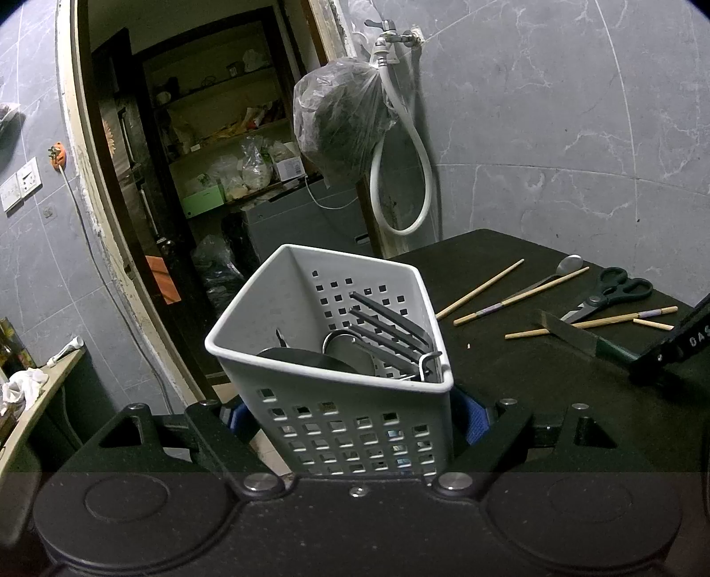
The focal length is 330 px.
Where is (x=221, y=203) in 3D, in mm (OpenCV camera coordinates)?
(-822, -619, 1788)

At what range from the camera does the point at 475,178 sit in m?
0.654

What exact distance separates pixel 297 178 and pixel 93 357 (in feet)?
5.020

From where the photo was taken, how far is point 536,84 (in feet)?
1.244

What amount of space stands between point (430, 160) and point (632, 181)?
573 millimetres

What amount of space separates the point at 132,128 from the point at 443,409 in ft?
5.854

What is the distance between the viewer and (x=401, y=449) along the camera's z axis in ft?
0.415

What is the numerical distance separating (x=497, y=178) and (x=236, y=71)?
1.872m

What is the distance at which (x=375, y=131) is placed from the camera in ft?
2.188

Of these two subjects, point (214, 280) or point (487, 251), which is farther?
point (214, 280)

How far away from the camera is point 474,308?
41.8cm

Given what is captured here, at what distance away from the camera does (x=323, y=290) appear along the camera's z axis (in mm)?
220

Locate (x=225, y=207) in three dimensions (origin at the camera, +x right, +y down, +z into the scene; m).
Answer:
(-0.829, -0.616, 1.863)

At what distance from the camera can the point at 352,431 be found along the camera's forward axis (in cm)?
12.4

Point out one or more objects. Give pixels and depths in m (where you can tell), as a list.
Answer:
- knife (573, 333): 0.294 m
- open doorway (200, 178): 1.795 m
- slotted spatula (386, 329)
- white perforated basket (311, 311): 0.220 m
- hanging bag (342, 120): 0.603 m
- hose (427, 177): 0.771 m

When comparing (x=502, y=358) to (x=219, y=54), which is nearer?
(x=502, y=358)

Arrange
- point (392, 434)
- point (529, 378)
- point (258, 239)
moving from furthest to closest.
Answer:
point (258, 239) > point (529, 378) > point (392, 434)

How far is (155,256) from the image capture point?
142.5 cm
